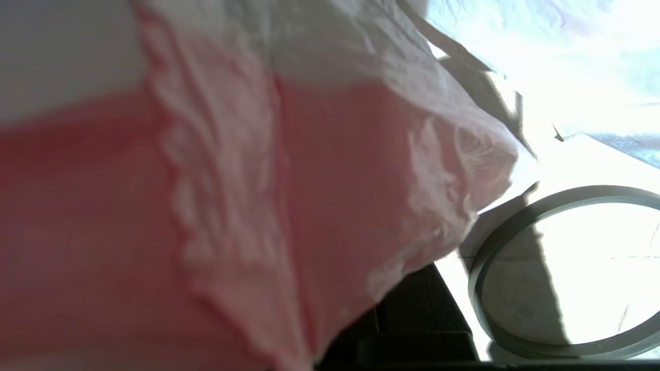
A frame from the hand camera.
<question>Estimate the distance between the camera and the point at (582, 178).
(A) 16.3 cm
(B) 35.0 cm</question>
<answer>(B)</answer>
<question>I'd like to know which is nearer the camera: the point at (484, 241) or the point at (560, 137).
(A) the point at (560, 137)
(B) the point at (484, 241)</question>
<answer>(A)</answer>
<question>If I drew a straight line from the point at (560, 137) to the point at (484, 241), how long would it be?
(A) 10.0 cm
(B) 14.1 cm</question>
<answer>(B)</answer>
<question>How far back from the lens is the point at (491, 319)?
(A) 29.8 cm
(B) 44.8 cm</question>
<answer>(B)</answer>
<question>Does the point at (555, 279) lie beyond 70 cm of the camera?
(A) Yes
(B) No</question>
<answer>(B)</answer>
